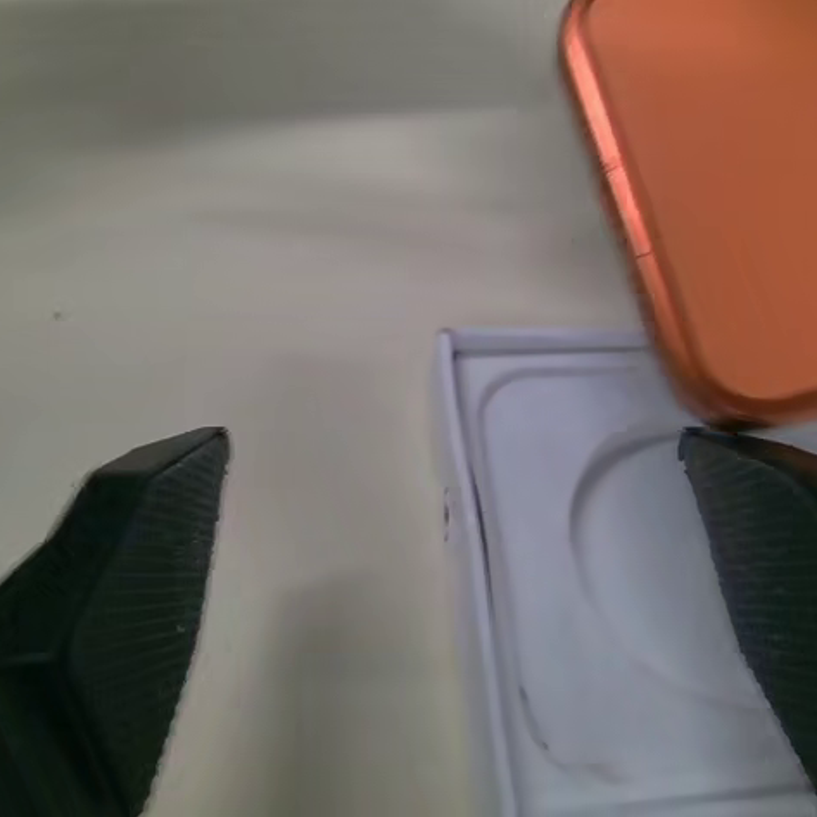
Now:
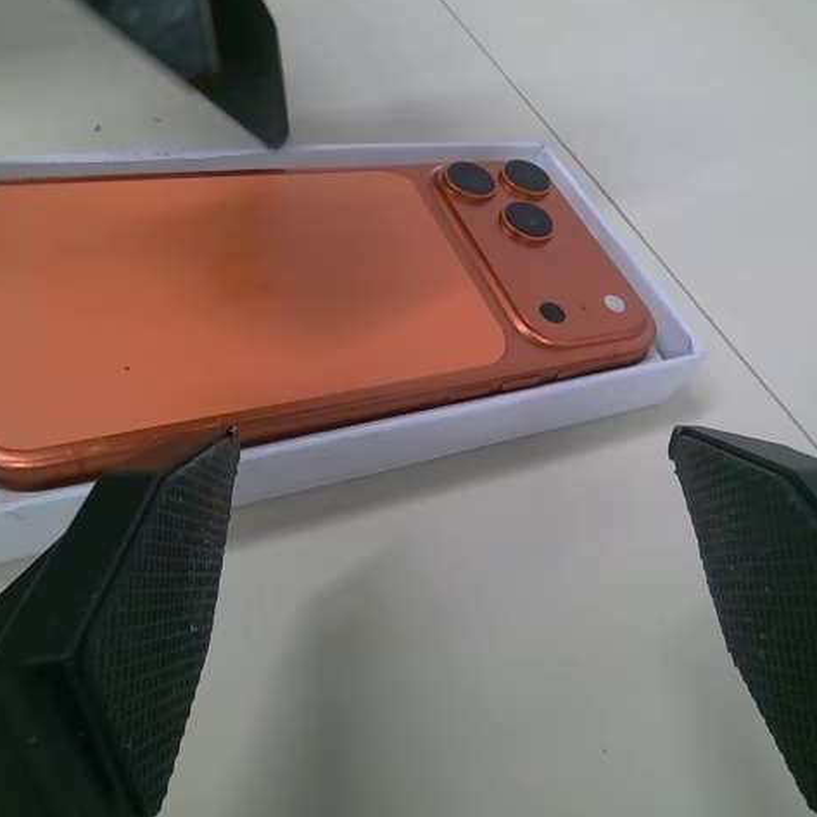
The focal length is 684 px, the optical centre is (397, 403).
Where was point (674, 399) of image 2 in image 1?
out of view
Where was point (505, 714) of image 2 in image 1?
out of view
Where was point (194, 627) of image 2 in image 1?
on the gripper
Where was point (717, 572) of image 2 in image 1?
on the gripper
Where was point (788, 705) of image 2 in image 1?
on the gripper
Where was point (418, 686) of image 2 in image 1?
out of view
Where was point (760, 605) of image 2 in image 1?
on the gripper
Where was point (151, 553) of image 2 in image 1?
on the gripper
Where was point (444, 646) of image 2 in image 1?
out of view
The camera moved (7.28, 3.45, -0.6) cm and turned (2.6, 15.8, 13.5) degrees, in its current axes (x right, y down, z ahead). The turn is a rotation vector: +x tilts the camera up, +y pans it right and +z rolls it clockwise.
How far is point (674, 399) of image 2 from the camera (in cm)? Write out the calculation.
In image 1: out of view, so can't triangulate
Depth by eye ≈ 19.9 cm
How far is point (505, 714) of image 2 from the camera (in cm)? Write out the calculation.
In image 1: out of view, so can't triangulate
Depth by eye ≈ 13.1 cm
